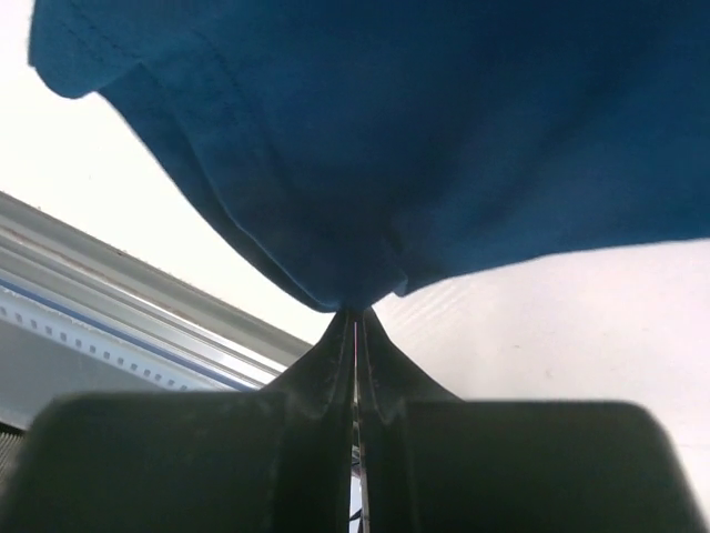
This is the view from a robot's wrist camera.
1. I want to know how far pixel (442, 139) is from the camera. I need it in inches. No need to be exact.
approximately 5 inches
2. Guess how far pixel (208, 341) is from the lens. I need it in inches. No need to be exact.
approximately 11 inches
3. which is nearer, pixel (518, 182) or pixel (665, 36)
pixel (665, 36)
4. Taking depth into account, what's the distance between pixel (463, 148) and pixel (665, 36) in inches? No need to be exact.
approximately 2 inches
5. Work out how far pixel (209, 72) is from the camera's viewpoint. I need it in inches. No need to be exact.
approximately 5 inches
6. Pixel (463, 148) — depth in inches? No need to be exact.
approximately 6 inches
7. Find the distance between pixel (442, 139) and pixel (209, 72). I need it in inches. No need to be exact.
approximately 3 inches
8. What's the distance from my viewpoint to pixel (39, 51) in inches? No need to be exact.
approximately 5 inches
